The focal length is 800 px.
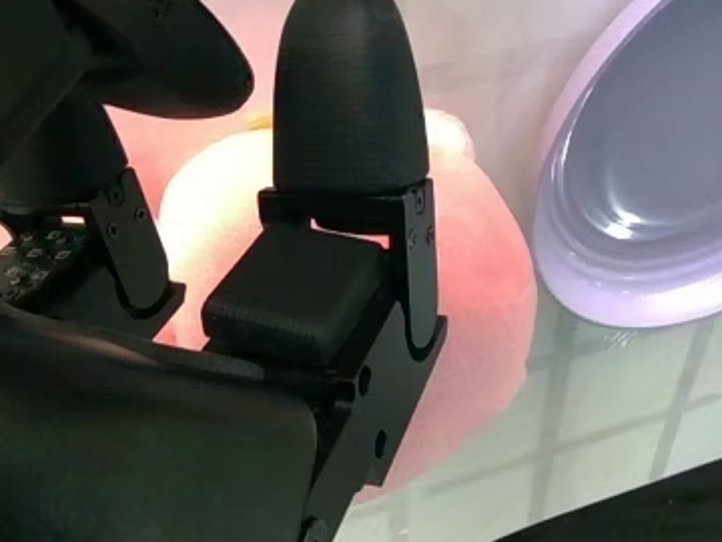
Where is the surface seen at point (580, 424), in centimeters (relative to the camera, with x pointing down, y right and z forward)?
(8.9, 12.8, 47.1)

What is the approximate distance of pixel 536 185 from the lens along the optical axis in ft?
0.963

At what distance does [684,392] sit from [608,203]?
0.193m

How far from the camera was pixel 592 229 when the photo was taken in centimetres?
33.7

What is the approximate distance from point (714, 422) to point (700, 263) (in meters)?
0.191

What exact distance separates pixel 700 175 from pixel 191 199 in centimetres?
23.1

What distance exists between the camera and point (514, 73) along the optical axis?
0.932ft

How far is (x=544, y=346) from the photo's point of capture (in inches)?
15.85

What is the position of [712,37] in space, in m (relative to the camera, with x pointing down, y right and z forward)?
(-0.087, 0.131, 0.294)

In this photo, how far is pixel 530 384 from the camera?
1.388ft

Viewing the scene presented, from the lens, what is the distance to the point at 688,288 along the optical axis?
366 millimetres

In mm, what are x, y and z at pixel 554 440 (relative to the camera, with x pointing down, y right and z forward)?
(99, 113, 475)

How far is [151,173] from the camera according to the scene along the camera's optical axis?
256mm

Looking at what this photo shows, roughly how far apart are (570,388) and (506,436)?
0.155 feet

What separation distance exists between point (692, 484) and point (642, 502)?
0.206ft

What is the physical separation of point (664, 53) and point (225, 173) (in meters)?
0.176

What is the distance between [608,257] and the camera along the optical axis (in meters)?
0.347

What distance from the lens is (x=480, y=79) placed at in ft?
0.923
